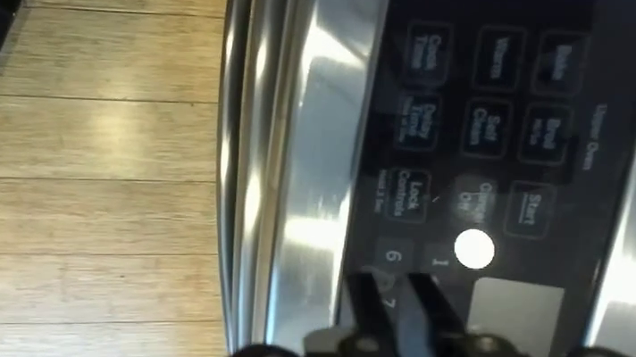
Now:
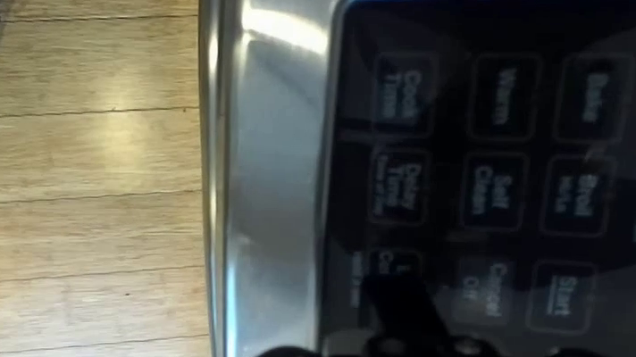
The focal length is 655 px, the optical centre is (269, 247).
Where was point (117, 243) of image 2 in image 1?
[116, 226]
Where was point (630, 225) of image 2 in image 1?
[581, 157]
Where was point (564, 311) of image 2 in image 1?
[531, 221]
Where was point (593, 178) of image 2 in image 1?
[557, 121]
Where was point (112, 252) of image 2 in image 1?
[111, 234]
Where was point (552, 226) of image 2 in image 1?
[526, 155]
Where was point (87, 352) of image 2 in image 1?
[77, 329]
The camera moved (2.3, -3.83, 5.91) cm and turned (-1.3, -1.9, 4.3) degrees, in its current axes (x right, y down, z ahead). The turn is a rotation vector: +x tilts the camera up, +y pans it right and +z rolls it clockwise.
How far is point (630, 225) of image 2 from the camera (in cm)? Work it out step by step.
Match in image 1: (581, 157)
Lens distortion: small
Corrected for the turn = (581, 157) rotated by (1.3, 1.9, -4.3) degrees = (601, 116)
Parallax in y = 116 - 225 = -109 px
Pixels from centre = 116 - 247 = -131 px
Depth = (focal length * move down - pixels from centre * move ahead) / parallax = (655 * (-3.83) - (-131) * 5.91) / (-109) = (-2508.65 - (-774.21)) / (-109) = -1734.44 / (-109) = 15.9 cm
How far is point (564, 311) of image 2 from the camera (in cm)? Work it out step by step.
Match in image 1: (531, 221)
Lens distortion: small
Corrected for the turn = (531, 221) rotated by (1.3, 1.9, -4.3) degrees = (554, 185)
Parallax in y = 185 - 311 = -126 px
Pixels from centre = 185 - 247 = -62 px
Depth = (focal length * move down - pixels from centre * move ahead) / parallax = (655 * (-3.83) - (-62) * 5.91) / (-126) = (-2508.65 - (-366.42)) / (-126) = -2142.23 / (-126) = 17.0 cm
